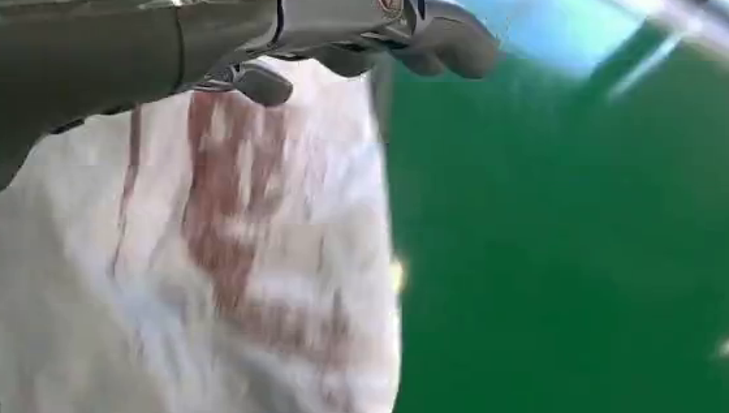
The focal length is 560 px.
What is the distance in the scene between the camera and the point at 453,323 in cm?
28.3

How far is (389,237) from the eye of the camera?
0.291 meters

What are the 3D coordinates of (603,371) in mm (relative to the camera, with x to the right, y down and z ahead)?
(137, 95, 320)

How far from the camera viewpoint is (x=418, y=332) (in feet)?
0.882

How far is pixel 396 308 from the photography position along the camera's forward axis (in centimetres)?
26.8

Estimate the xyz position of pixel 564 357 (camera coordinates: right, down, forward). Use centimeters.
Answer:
(11.1, 8.4, 31.0)

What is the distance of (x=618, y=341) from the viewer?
343mm

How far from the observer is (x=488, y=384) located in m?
0.273

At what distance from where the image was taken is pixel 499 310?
306 mm

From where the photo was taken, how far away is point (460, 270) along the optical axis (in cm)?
30.8

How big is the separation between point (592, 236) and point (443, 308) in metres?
0.165

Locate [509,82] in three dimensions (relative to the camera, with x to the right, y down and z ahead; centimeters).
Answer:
(11.9, -10.1, 46.0)

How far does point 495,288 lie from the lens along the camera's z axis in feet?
1.031
